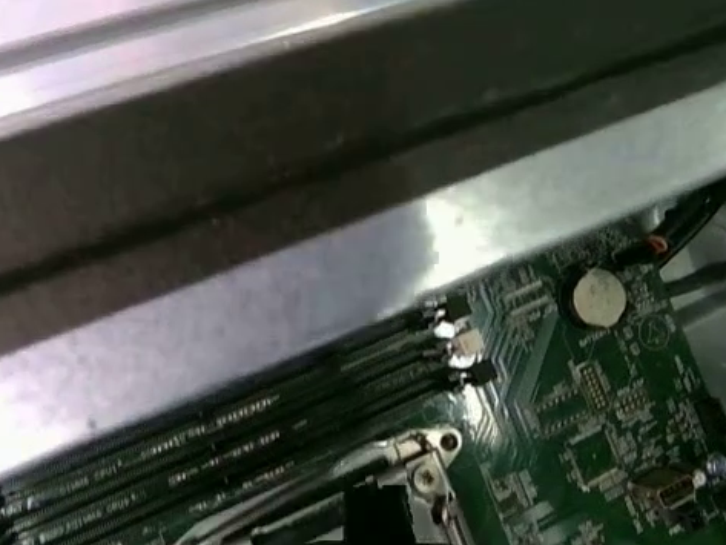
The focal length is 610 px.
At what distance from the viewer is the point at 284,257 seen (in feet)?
0.12

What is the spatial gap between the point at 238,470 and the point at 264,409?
0.063ft

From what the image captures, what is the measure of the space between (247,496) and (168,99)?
0.16 m

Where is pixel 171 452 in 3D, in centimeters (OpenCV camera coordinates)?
(-5.5, 5.2, 17.3)

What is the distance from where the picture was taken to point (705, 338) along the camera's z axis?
238 mm

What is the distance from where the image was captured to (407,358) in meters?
0.19

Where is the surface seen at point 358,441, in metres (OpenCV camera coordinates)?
(-0.001, 0.051, 0.186)

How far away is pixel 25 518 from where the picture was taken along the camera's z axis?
0.16m

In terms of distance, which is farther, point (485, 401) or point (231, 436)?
point (485, 401)

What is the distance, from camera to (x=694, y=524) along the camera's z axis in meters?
0.21

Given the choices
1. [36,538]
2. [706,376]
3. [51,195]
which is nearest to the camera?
[51,195]

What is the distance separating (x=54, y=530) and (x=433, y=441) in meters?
0.11

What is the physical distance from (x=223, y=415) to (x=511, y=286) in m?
0.10

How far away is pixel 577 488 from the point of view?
20.3cm

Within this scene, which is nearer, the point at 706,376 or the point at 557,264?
the point at 557,264

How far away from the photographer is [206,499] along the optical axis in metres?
0.17

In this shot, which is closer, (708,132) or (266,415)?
(708,132)

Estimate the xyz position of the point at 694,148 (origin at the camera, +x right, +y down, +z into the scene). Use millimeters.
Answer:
(25, -9, 46)

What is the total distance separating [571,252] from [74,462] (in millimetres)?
170

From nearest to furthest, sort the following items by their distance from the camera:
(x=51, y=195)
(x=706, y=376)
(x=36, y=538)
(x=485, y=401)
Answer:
(x=51, y=195), (x=36, y=538), (x=485, y=401), (x=706, y=376)

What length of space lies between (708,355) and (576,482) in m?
0.08

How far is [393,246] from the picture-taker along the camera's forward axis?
40mm

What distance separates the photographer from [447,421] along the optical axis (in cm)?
19.5
